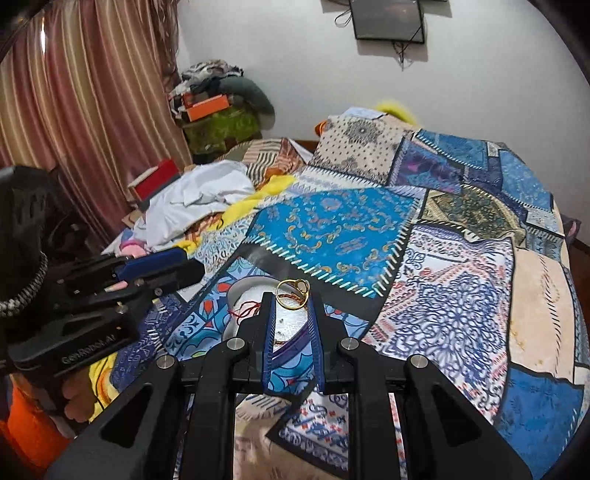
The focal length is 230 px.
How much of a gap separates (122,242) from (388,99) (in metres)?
1.518

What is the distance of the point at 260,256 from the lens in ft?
0.997

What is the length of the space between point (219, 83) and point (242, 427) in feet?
5.560

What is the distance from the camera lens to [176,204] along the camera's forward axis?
73.7 cm

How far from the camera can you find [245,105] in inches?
55.92

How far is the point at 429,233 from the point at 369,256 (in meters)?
0.098

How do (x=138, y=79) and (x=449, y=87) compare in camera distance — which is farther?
(x=138, y=79)

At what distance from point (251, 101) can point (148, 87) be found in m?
0.854

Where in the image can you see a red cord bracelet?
(247, 307)

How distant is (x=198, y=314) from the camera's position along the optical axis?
0.870ft

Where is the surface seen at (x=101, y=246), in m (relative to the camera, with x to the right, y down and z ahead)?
(-1.431, 0.016, 1.324)

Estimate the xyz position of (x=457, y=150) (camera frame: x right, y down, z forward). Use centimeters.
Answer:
(52.5, -29.1, 51.5)

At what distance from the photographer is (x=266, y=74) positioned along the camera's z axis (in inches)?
52.34

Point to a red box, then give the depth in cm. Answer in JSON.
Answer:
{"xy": [159, 181], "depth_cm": 103.0}

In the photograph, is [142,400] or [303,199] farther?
[303,199]

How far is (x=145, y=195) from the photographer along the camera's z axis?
0.991 metres

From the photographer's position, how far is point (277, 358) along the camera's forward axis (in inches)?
7.58

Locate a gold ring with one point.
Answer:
(292, 291)

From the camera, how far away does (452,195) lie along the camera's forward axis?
356 mm

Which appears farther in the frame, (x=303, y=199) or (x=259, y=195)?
(x=259, y=195)
